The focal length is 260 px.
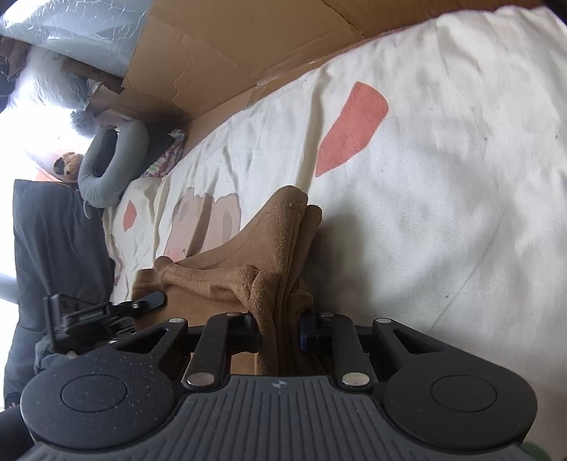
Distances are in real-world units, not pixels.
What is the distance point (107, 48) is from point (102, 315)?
556mm

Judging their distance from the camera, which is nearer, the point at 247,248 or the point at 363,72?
the point at 247,248

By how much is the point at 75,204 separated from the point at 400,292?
0.885m

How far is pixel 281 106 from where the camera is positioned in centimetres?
25.5

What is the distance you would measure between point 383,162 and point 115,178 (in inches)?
24.02

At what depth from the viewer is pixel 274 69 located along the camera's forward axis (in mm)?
324

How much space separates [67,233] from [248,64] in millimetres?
716

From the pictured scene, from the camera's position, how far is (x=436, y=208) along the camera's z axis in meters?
0.116

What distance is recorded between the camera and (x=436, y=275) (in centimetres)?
10.9

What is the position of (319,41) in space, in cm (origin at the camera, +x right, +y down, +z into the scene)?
(4.7, -23.0, 24.2)

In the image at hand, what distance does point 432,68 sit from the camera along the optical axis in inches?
4.92

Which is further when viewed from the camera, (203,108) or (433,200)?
(203,108)

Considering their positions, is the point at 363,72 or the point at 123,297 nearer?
the point at 363,72

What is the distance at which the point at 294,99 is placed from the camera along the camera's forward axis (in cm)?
24.1

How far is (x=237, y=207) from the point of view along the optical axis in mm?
259

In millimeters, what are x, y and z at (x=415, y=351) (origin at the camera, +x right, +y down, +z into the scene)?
(41, 35, 66)

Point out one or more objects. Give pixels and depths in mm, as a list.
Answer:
- cream sheet (443, 195): 114 mm

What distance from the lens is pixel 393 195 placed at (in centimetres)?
13.8
